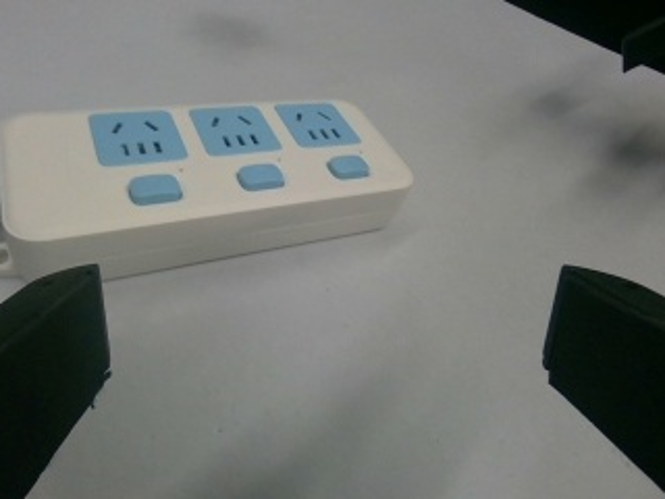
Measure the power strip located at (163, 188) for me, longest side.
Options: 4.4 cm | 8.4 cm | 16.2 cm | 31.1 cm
16.2 cm
